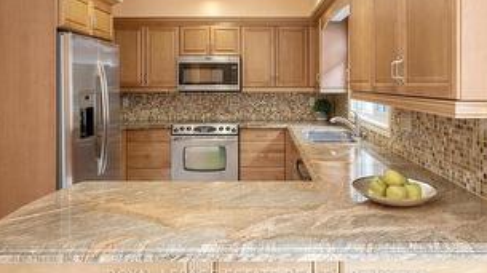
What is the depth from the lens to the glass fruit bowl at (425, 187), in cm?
151.0
